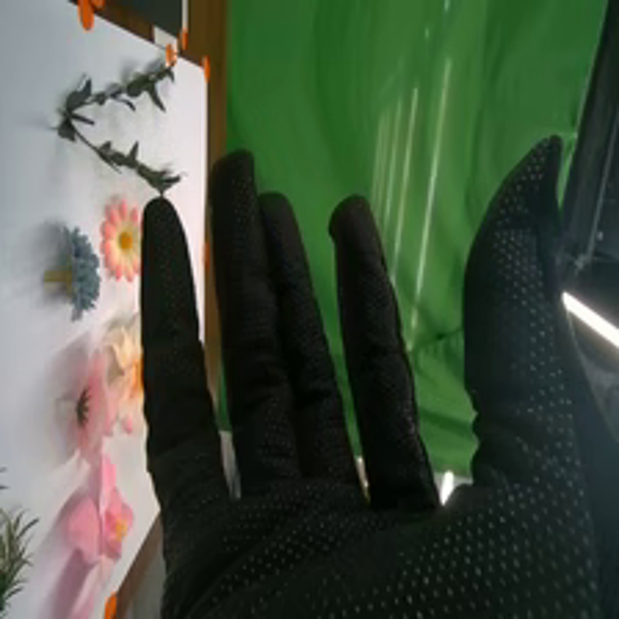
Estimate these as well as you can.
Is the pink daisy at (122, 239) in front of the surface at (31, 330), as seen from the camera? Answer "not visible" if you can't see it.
no
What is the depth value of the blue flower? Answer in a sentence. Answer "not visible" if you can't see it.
From the viewpoint of this photo, the blue flower is 21.8 cm away.
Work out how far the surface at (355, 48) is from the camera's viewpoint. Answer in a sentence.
The surface at (355, 48) appears at a camera distance of 54.0 cm.
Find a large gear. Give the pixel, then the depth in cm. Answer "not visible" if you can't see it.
not visible
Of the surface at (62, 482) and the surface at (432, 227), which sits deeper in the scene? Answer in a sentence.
Between the surface at (432, 227) and the surface at (62, 482), the one that lies farther from the camera is the surface at (432, 227).
